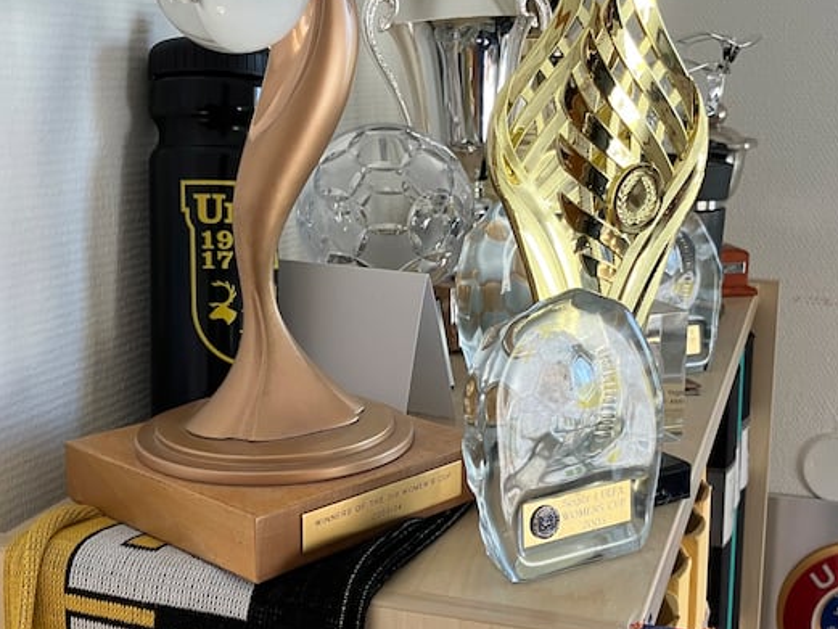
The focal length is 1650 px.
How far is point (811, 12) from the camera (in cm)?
197.9
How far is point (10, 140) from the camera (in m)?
0.95
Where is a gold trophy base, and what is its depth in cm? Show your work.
Location: (262, 509)
Opposite edges: (76, 499), (468, 496)
Span in pixels = sqrt((468 - 76)^2 + (499 - 496)^2) = 392 px
Actual span: about 20.6 cm
Distance from the camera = focal length * actual span / span in pixels = 1650 * 20.6 / 392 = 86.7 cm
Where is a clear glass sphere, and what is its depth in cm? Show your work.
Location: (386, 203)
Opposite edges: (298, 200), (473, 206)
Span in pixels = sqrt((473 - 298)^2 + (206 - 200)^2) = 175 px
Actual span: about 12.7 cm
Distance from the camera = focal length * actual span / span in pixels = 1650 * 12.7 / 175 = 119.7 cm
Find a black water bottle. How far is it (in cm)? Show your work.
Location: (195, 213)
Opposite edges: (185, 402), (201, 49)
Span in pixels = sqrt((201 - 185)^2 + (402 - 49)^2) = 353 px
Actual span: about 21.5 cm
Distance from the camera = focal length * actual span / span in pixels = 1650 * 21.5 / 353 = 100.5 cm
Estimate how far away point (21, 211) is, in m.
0.96
